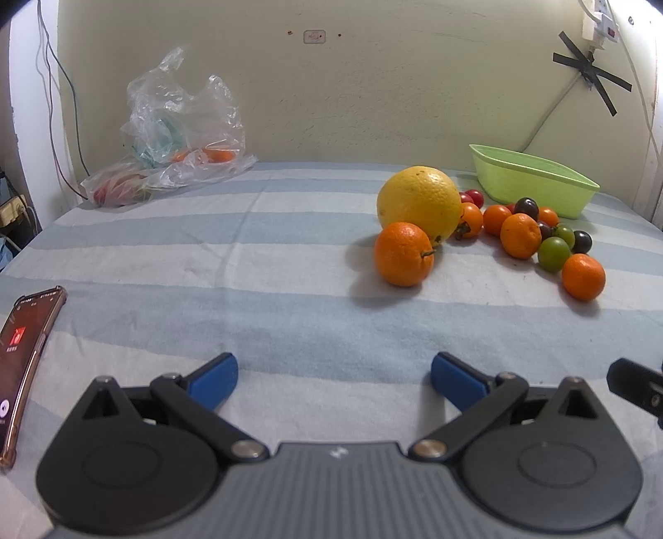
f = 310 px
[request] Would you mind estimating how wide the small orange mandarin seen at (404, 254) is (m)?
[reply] roughly 0.041 m
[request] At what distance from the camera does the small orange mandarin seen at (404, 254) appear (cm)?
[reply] roughly 19.0 cm
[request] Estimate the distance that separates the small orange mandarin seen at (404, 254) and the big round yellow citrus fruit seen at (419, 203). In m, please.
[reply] roughly 0.045 m
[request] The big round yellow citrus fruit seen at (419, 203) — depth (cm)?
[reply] roughly 20.8 cm
